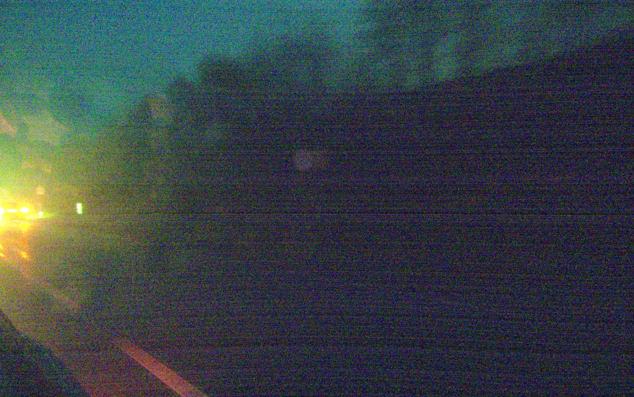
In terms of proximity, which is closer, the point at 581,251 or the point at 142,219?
the point at 581,251

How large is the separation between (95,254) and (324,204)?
7744mm

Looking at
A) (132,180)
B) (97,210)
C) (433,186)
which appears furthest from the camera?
(97,210)

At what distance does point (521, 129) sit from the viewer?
9791 mm

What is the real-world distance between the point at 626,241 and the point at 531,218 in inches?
68.3

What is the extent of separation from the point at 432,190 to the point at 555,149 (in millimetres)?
3525

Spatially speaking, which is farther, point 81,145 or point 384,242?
point 81,145

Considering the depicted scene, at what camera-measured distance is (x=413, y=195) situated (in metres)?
10.7

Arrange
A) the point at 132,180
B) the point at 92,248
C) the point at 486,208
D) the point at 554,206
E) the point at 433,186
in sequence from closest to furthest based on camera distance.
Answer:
the point at 554,206, the point at 486,208, the point at 433,186, the point at 92,248, the point at 132,180

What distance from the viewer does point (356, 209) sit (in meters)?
11.7

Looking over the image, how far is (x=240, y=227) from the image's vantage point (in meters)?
14.4

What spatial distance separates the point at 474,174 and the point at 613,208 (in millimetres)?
3473

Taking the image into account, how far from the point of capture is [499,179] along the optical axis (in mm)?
9544

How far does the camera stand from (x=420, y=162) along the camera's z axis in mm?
11967

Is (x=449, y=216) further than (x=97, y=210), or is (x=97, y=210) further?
(x=97, y=210)

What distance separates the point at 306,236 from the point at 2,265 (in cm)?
818

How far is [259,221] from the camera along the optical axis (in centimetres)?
1403

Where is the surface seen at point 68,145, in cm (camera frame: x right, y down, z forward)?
(-4489, -935, 6080)

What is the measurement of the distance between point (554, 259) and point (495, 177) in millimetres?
3455

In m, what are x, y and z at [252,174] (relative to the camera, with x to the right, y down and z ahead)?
(-3.19, -1.22, 17.70)

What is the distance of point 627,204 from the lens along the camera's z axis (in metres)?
7.04

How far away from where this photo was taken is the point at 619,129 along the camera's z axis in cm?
915

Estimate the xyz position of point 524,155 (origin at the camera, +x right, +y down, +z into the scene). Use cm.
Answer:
(611, -117, 945)
